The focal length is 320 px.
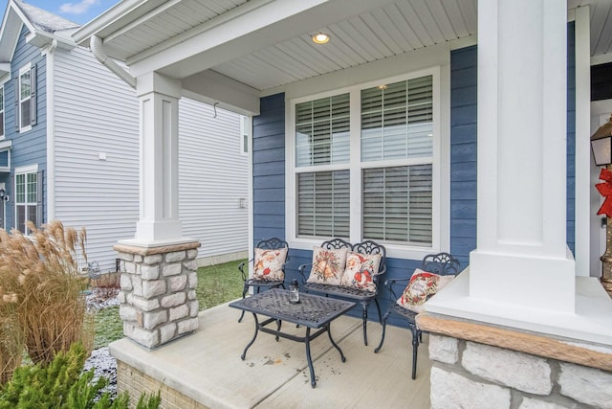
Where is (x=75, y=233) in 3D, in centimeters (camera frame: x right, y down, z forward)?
(-196, 24, 272)

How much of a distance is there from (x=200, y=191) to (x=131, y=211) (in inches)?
65.5

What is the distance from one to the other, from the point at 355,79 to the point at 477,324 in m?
3.07

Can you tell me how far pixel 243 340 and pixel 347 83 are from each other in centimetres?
294

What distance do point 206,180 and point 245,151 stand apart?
1.65 metres

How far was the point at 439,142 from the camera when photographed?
3.14 m

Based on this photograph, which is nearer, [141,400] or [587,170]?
[141,400]

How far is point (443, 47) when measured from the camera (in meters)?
3.06

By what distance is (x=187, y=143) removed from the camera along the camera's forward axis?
782 cm

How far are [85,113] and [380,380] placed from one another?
23.2 feet

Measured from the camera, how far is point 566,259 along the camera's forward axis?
1.16m

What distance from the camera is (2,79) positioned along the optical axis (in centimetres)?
782

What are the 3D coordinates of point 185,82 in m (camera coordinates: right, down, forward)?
(-1.31, -1.32, 3.48)

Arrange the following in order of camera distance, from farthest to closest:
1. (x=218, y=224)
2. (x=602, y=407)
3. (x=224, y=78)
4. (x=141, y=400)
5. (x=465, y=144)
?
(x=218, y=224), (x=224, y=78), (x=465, y=144), (x=141, y=400), (x=602, y=407)

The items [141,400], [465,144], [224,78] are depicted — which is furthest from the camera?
[224,78]

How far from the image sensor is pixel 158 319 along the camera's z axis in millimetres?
2814

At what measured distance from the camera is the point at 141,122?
3057 millimetres

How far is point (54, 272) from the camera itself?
2.53 meters

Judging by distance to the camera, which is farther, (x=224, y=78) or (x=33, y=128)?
(x=33, y=128)

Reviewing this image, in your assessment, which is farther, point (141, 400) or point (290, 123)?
point (290, 123)

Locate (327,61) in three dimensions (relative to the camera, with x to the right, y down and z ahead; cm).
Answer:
(24, -156, 351)

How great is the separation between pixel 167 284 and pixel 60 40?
18.8 feet

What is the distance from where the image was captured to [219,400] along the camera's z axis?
81.3 inches
